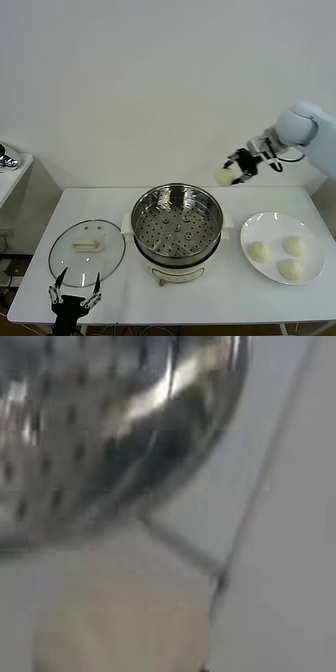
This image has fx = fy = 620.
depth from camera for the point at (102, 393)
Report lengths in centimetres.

38 cm.

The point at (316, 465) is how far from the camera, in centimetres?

70 cm.

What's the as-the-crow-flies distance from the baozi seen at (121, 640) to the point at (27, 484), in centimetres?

15 cm.

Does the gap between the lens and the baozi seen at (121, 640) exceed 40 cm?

Nope.

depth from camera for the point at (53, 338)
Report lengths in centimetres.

36 cm.

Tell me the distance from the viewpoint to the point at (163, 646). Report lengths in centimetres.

23 cm.

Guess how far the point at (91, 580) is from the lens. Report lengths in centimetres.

54 cm.

